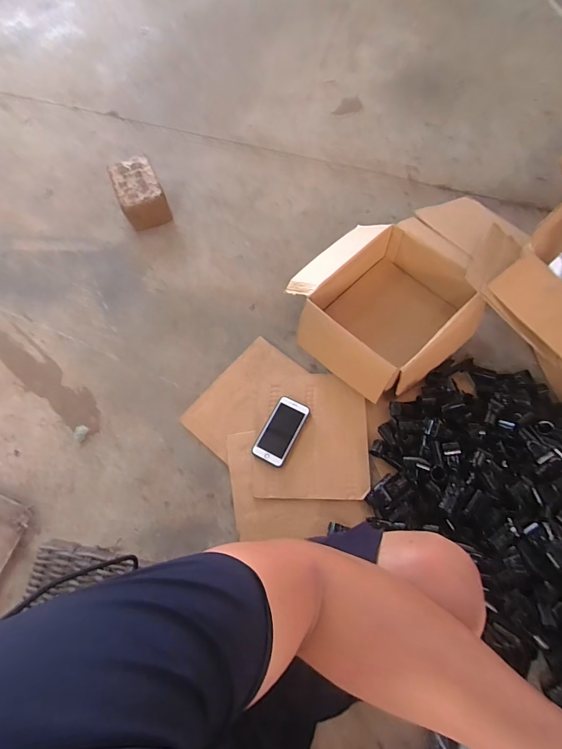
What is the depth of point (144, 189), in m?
1.06
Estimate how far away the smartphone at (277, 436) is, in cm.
85.1
